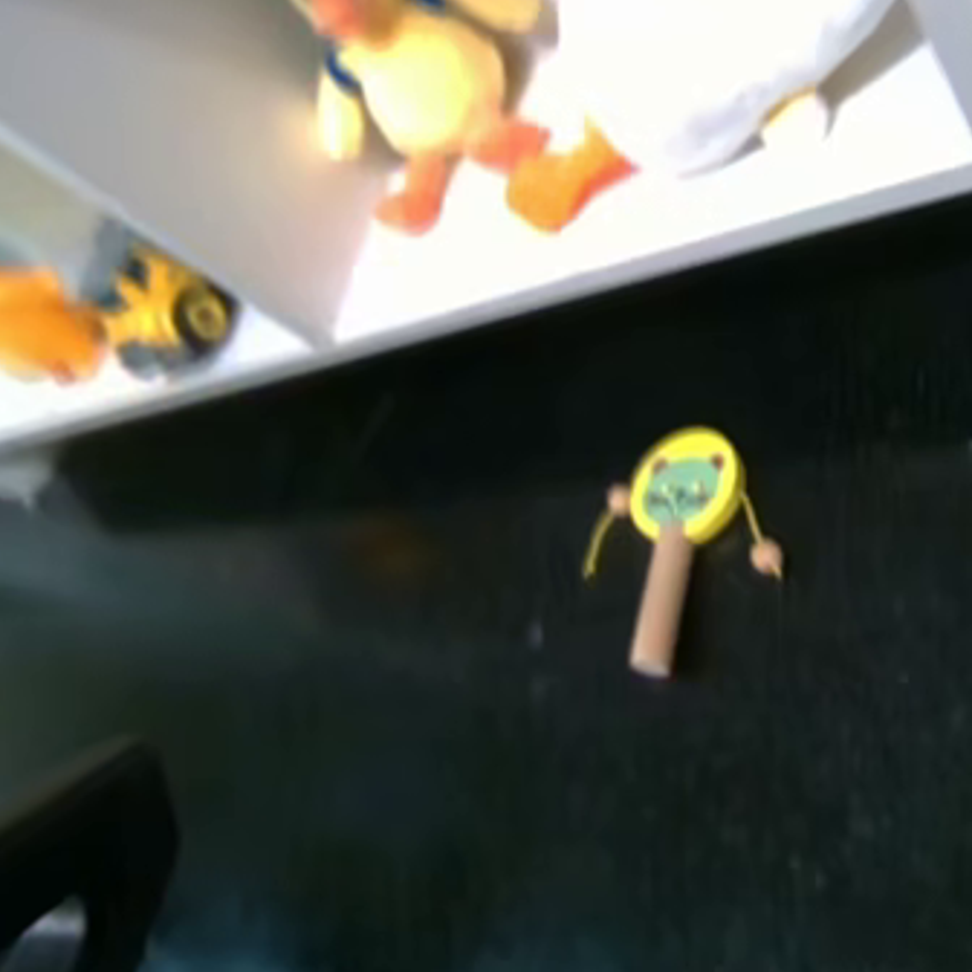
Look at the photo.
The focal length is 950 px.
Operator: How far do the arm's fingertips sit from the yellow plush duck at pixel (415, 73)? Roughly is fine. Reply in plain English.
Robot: Distance from the claw tips to the yellow plush duck at pixel (415, 73) is estimated at 38 centimetres.
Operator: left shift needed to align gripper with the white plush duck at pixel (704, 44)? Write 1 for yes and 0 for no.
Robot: 0
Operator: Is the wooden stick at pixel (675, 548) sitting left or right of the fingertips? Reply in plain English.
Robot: The wooden stick at pixel (675, 548) is positioned to the gripper's right.
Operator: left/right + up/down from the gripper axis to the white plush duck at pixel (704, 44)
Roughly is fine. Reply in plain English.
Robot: In the gripper's own frame, pointing the fingers straight at the white plush duck at pixel (704, 44) calls for a shift of 2 centimetres right and 5 centimetres up.
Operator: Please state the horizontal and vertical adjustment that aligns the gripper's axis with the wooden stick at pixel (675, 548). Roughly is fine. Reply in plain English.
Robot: To line the gripper up with the wooden stick at pixel (675, 548) in its own frame, it should move 1 centimetre right and 13 centimetres down.
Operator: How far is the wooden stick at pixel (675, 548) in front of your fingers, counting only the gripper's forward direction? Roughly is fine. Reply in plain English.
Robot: Only counting the approach direction, the wooden stick at pixel (675, 548) is forward of the fingertip plane by 24 centimetres.
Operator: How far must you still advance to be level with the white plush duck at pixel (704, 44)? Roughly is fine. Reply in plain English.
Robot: Moving straight along its axis, the tool tip reaches the level of the white plush duck at pixel (704, 44) after 24 centimetres.
